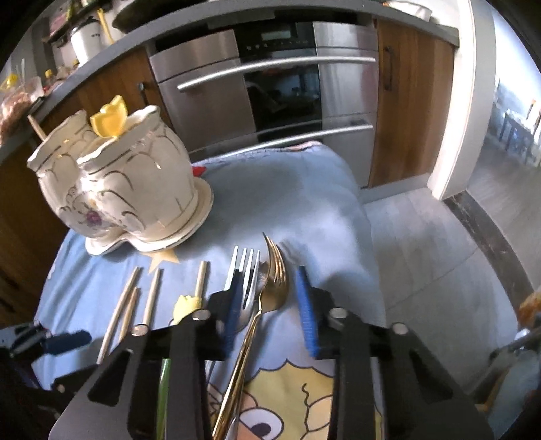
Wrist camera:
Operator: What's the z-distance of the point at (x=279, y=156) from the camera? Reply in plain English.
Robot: Looks like 9.4 inches.
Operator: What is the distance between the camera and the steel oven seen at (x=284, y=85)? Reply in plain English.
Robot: 17.1 inches.
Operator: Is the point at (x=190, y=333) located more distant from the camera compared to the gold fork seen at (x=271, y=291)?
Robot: No
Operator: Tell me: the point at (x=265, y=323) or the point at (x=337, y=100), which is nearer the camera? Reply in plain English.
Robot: Looks like the point at (x=265, y=323).
